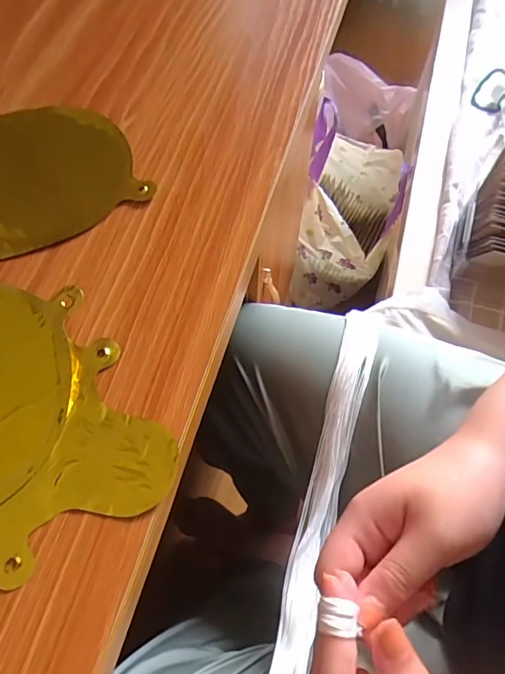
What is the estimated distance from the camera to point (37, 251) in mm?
244

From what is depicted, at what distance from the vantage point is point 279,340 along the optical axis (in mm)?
493

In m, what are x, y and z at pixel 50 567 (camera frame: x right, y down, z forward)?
(-0.077, 0.087, 0.180)

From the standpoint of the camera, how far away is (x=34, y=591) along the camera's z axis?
0.580 feet

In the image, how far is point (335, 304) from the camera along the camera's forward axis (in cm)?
107.8

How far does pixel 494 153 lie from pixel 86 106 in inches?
25.94

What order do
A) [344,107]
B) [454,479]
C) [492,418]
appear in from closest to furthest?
[454,479] → [492,418] → [344,107]

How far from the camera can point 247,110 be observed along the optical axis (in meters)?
0.290

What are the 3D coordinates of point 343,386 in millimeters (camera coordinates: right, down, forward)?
(82, 44, 425)

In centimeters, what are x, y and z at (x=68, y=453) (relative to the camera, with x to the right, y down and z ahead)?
(-7.7, 4.9, 19.8)

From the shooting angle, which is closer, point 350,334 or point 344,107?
point 350,334

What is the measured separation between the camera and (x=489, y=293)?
2.103ft

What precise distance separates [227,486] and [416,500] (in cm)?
60.8

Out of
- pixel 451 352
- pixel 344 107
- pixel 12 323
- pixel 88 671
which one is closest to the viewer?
pixel 88 671

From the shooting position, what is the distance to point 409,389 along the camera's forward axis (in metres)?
0.417

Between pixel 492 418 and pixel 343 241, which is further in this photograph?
pixel 343 241

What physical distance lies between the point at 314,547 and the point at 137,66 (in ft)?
1.250

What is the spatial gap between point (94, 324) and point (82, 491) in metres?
0.077

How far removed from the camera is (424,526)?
0.240 meters

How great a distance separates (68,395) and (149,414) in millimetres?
36

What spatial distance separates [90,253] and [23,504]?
0.405 ft

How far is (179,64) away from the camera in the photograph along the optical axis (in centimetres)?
31.4
